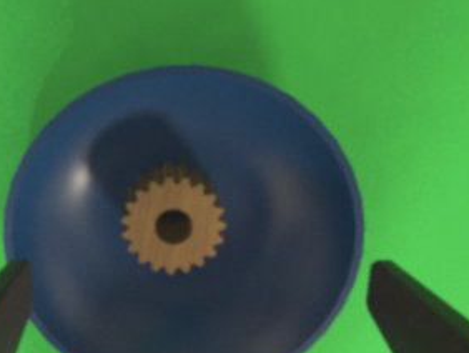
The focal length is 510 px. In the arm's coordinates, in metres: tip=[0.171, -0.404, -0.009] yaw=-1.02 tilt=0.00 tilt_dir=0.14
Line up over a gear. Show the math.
Gear: at (180, 233)
Going straight down, the gripper lands at: (189, 203)
Gap right in the picture ≈ -0.004 m
Gap up in the picture ≈ -0.007 m
Picture right, in the arm's axes = (cos(yaw), sin(yaw)) = (cos(-1.02), sin(-1.02)) = (0.523, -0.852)
Picture up, in the arm's axes = (-sin(yaw), cos(yaw)) = (0.852, 0.523)
Move = gap right · picture right + gap up · picture up = -0.004 · (0.523, -0.852) + (-0.007) · (0.852, 0.523) = (-0.008, 0.000) m
New position = tip + move = (0.171, -0.404) + (-0.008, 0.000) = (0.163, -0.404) m
Length of the move = √((-0.008)² + 0.000²) = 0.008 m
Lined up to begin with (within 0.02 m)? 0.008 < 0.02, so yes
